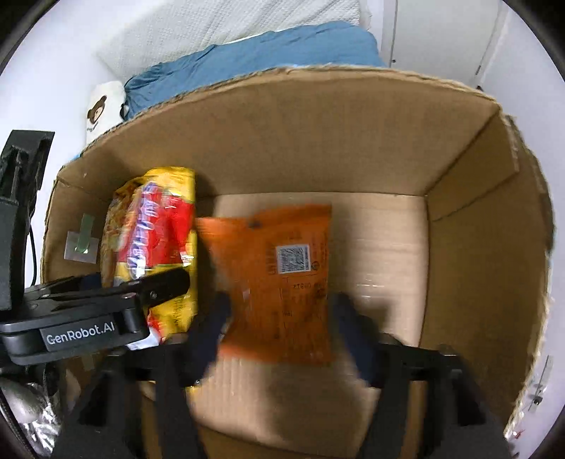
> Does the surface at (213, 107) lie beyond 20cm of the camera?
nope
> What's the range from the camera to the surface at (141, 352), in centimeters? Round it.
The camera is 6cm from the surface at (141, 352).
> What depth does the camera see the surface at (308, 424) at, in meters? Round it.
It's about 0.13m away.
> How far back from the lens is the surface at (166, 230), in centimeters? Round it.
Its depth is about 14cm.
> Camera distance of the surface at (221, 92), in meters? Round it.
It's roughly 0.08m from the lens.
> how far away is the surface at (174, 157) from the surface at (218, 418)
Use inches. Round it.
I get 9in.
